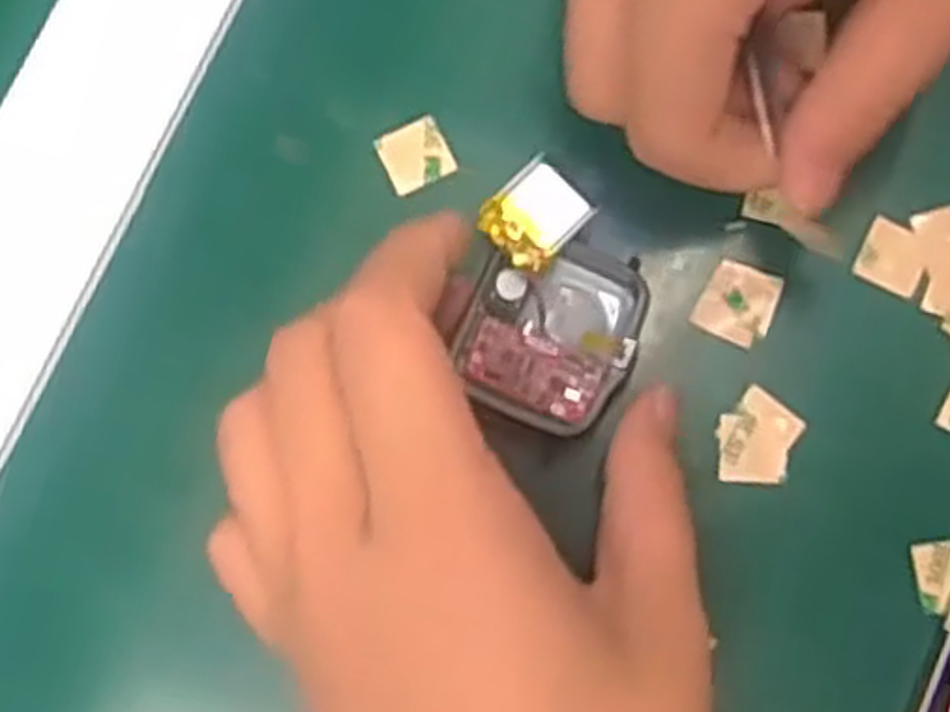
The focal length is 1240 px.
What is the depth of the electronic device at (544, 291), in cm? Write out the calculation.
Opposite edges: (564, 174), (497, 416)
Actual span ≈ 5.7 cm
Apparent span = sqrt((564 - 497)^2 + (416 - 174)^2) = 251 px
Depth = focal length * actual span / apparent span = 1240 * 5.7 / 251 = 28.2 cm
